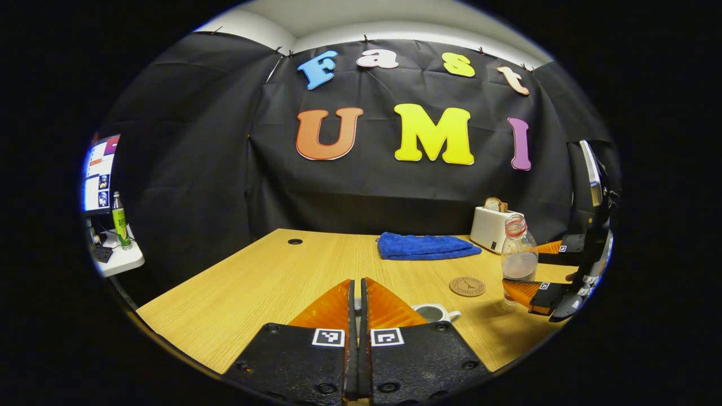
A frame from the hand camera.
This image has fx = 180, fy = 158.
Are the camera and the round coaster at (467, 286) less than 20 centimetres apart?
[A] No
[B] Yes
[A] No
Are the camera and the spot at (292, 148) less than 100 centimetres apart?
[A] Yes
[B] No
[A] Yes
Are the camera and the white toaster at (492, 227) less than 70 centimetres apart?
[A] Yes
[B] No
[A] Yes
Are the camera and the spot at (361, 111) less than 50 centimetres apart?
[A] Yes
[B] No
[B] No
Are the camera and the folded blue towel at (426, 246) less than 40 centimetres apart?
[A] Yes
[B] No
[B] No
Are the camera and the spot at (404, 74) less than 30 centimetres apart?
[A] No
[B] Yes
[A] No
